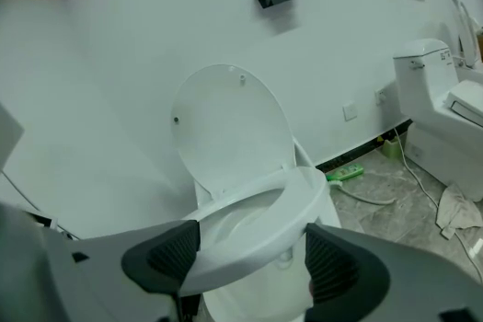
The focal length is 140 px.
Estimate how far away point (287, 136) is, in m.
0.395
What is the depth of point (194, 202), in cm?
103.9
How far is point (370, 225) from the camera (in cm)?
49.3
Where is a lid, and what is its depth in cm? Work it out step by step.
Position in the image: (232, 135)
Edge pixels: (208, 67), (248, 181)
Size in pixels = sqrt((248 - 208)^2 + (181 - 67)^2) = 121 px
Physical size ≈ 38.1 cm
Depth = focal length * physical size / size in pixels = 140 * 38.1 / 121 = 44.1 cm
